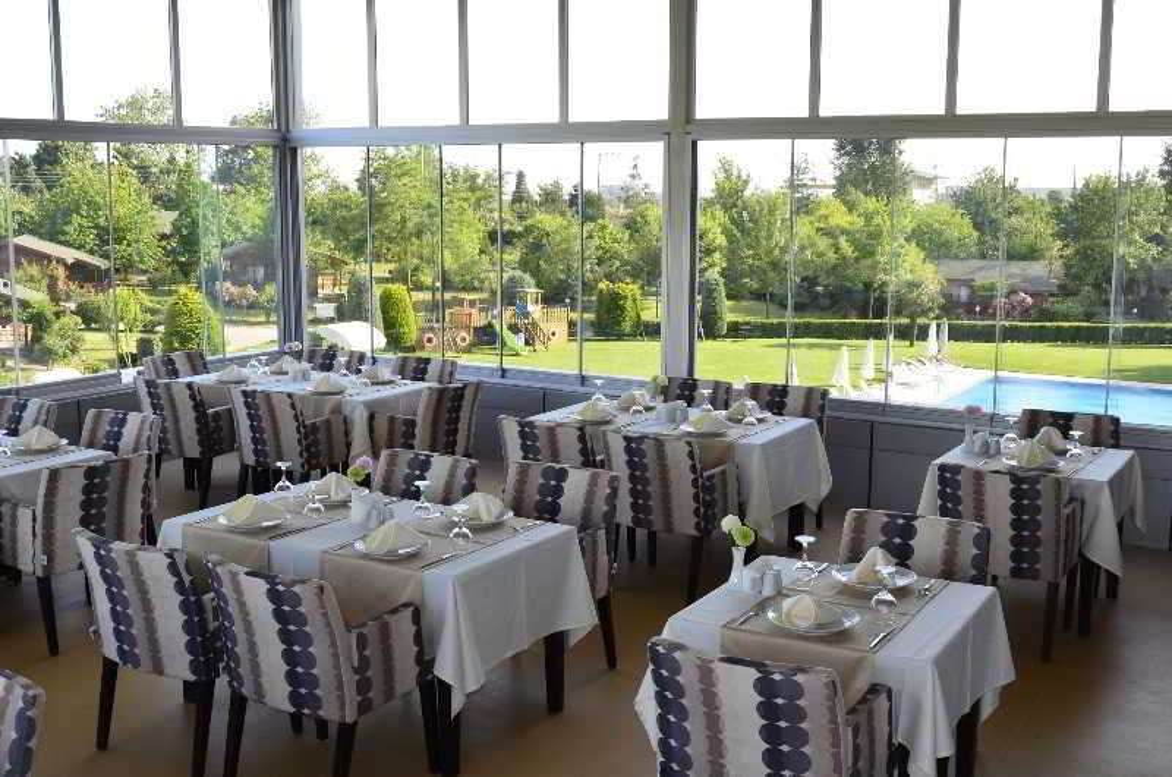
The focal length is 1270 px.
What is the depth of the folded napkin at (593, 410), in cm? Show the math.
Endpoints: (576, 414), (613, 412)
Actual span ≈ 21.1 cm
Span in pixels = √((613 - 576)² + (414 - 412)²) = 37 px
Depth = focal length × actual span / span in pixels = 1270 × 21.1 / 37 = 724.2 cm
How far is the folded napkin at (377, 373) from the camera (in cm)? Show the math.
Endpoints: (361, 375), (396, 375)
Actual span ≈ 23.4 cm
Span in pixels = 396 - 361 = 35 px
Depth = focal length × actual span / span in pixels = 1270 × 23.4 / 35 = 849.1 cm
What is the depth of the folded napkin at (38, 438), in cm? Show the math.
Endpoints: (14, 443), (61, 441)
Actual span ≈ 23.8 cm
Span in pixels = √((61 - 14)² + (443 - 441)²) = 47 px
Depth = focal length × actual span / span in pixels = 1270 × 23.8 / 47 = 643.1 cm
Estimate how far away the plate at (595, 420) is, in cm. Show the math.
Endpoints: (573, 417), (613, 420)
Actual span ≈ 22.8 cm
Span in pixels = √((613 - 573)² + (420 - 417)²) = 40 px
Depth = focal length × actual span / span in pixels = 1270 × 22.8 / 40 = 723.9 cm
